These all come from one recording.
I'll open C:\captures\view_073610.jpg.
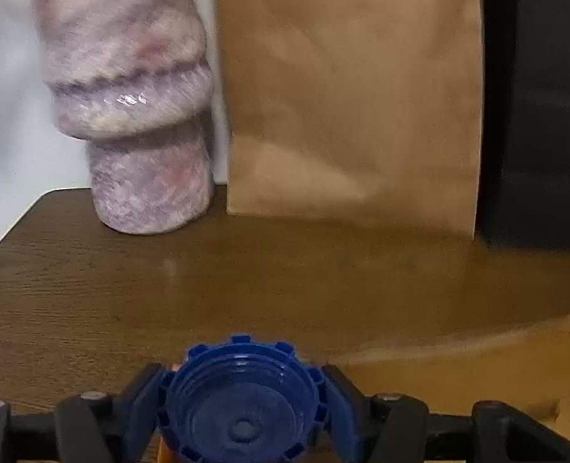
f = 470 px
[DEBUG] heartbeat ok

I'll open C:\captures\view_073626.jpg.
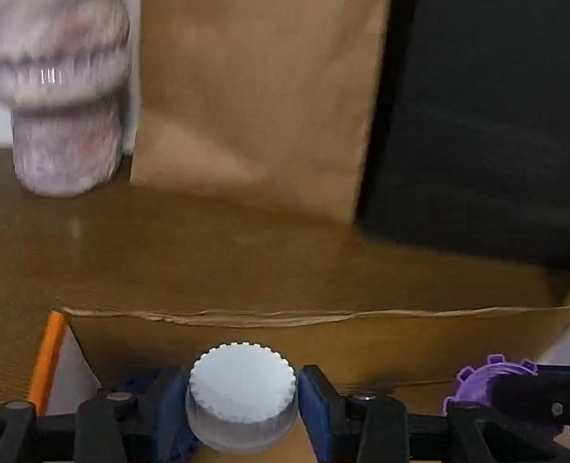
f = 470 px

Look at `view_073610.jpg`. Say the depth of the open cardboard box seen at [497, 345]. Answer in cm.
Roughly 18.5 cm

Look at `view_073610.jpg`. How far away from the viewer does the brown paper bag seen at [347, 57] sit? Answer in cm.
Roughly 32.5 cm

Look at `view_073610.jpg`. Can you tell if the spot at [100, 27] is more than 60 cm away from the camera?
No

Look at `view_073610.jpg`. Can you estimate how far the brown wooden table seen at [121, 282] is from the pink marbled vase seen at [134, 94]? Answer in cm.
Roughly 13.6 cm

